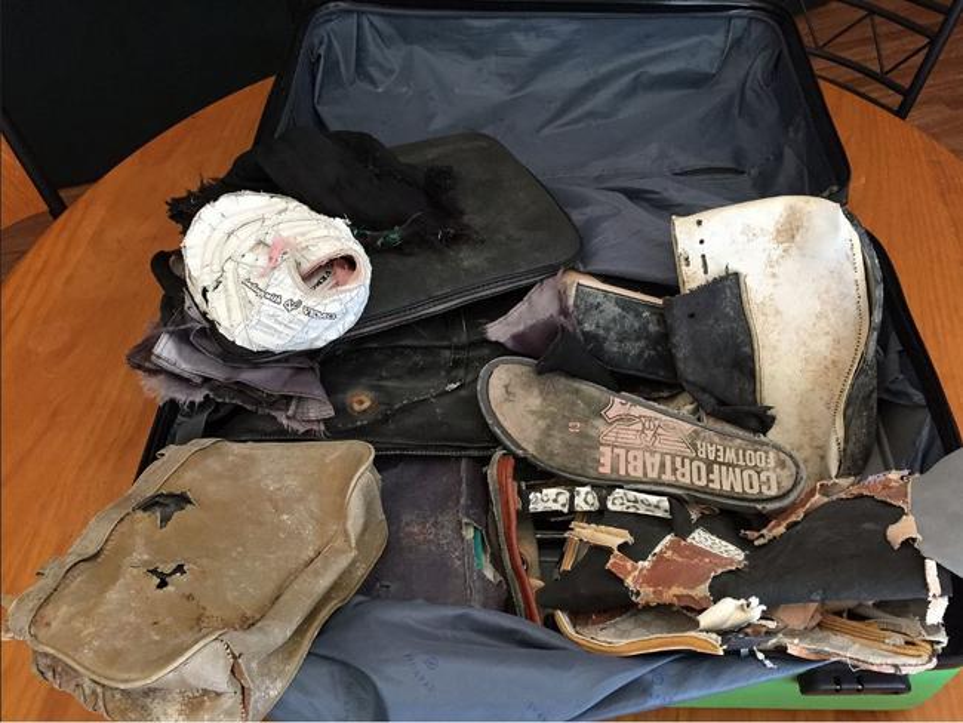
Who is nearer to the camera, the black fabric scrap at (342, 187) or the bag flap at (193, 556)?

the bag flap

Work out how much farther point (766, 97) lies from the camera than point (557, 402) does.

0.8 ft

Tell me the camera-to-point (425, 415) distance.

3.9 ft

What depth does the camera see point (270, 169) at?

4.0 ft

